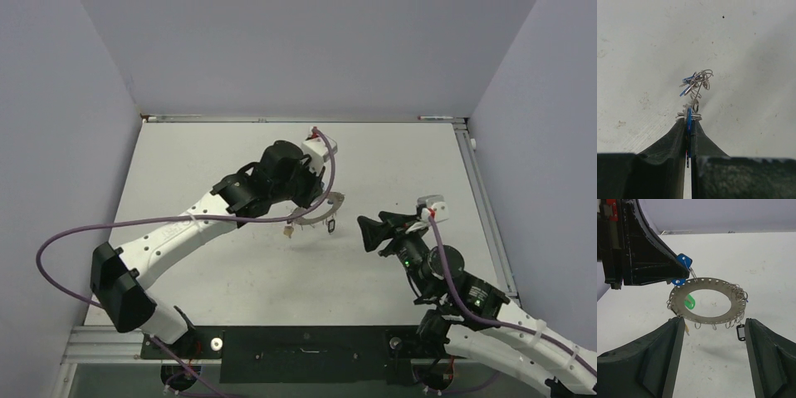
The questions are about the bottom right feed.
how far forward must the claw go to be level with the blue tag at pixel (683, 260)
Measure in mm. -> 116 millimeters
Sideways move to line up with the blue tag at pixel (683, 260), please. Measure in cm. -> Left by 4.4 centimeters
